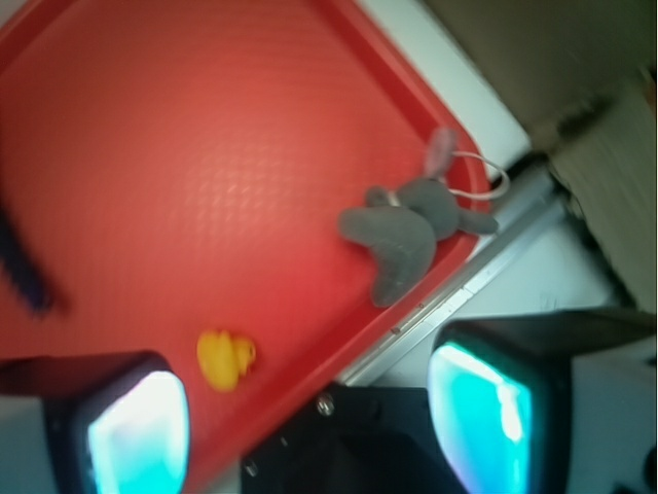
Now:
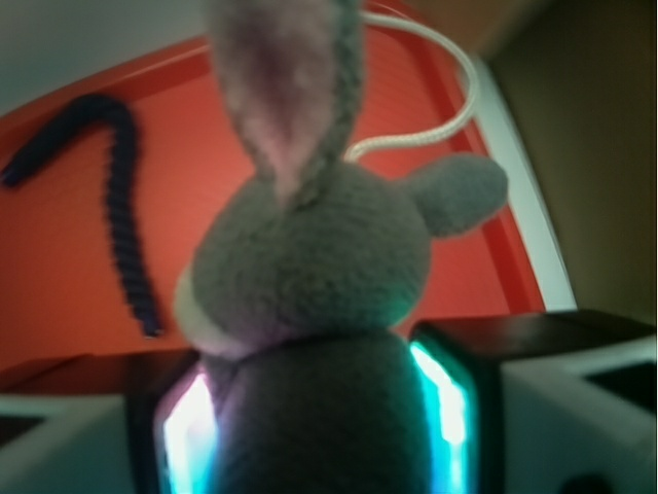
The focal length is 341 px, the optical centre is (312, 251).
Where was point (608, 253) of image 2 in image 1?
[524, 54]
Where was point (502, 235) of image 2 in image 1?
[395, 78]
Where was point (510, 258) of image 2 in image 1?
[414, 102]
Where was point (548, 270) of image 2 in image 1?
[472, 105]
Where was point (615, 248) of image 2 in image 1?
[528, 43]
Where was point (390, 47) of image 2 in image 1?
out of view
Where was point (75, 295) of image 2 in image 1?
out of view
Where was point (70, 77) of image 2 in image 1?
out of view
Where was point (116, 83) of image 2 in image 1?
out of view
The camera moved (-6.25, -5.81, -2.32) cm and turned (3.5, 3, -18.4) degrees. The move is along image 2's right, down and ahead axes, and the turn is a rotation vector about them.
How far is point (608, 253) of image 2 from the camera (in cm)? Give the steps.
In image 1: (524, 54)
Lens distortion: too large to triangulate
Depth by eye ≈ 21.1 cm
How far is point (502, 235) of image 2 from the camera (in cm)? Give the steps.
In image 1: (395, 78)
Lens distortion: small
Without the rotation = (395, 78) rotated by (-3.5, -3, 18.4) degrees = (420, 136)
Shift in y = 136 - 235 = -99 px
Pixels from centre = 136 - 251 = -115 px
Depth = (focal length × move down - pixels from centre × move ahead) / shift = (341 × (-5.81) - (-115) × (-2.32)) / (-99) = (-1981.21 - 266.8) / (-99) = -2248.01 / (-99) = 22.7 cm
